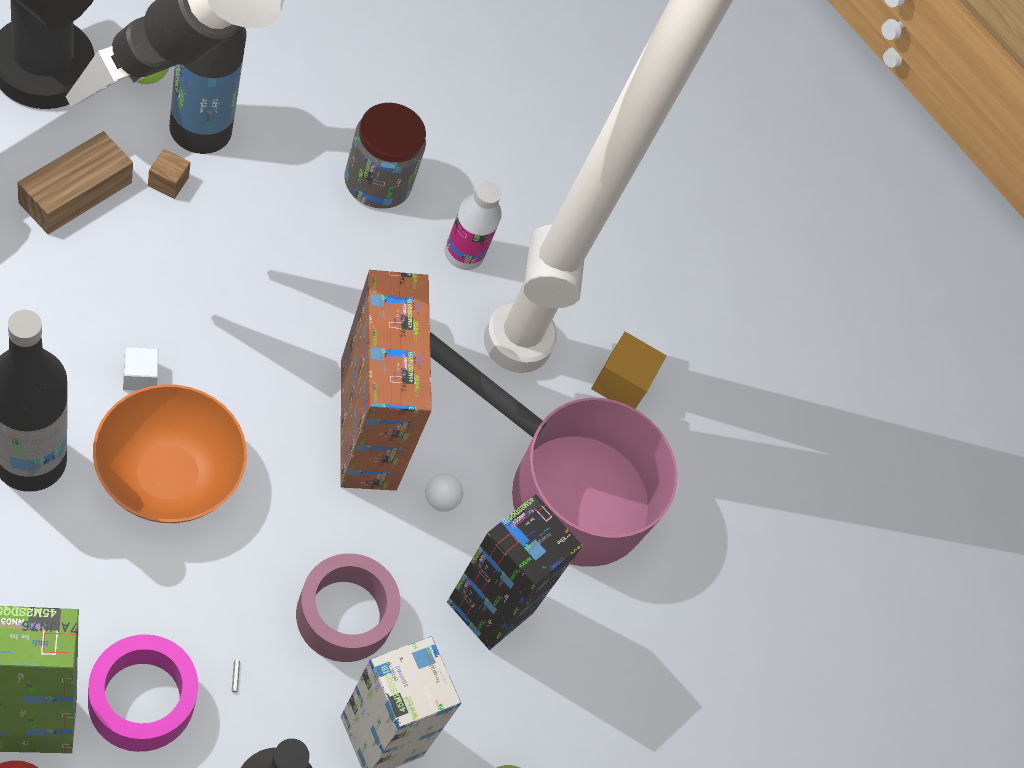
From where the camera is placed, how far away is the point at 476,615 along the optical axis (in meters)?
1.775

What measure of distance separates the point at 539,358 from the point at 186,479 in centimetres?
43.5

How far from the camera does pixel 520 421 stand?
183.5 cm

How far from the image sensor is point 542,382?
1973 mm

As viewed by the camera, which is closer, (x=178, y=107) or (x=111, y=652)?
(x=111, y=652)

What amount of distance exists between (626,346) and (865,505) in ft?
1.157

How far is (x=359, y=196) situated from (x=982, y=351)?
831mm

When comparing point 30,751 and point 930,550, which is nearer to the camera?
point 30,751

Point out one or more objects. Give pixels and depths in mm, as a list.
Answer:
- block (629, 371): 1940 mm
- jar (385, 155): 1934 mm

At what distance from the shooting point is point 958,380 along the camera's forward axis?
2120 millimetres

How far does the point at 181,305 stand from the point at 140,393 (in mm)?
159

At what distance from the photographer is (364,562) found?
69.43 inches

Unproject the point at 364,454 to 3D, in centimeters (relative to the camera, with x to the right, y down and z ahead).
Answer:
(-15.8, 7.6, 177.3)

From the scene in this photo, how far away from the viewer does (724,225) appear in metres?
2.145

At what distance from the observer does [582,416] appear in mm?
1901

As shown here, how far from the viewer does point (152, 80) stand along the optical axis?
2010mm

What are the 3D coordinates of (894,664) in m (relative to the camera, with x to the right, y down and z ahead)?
(0.442, 0.324, 1.911)
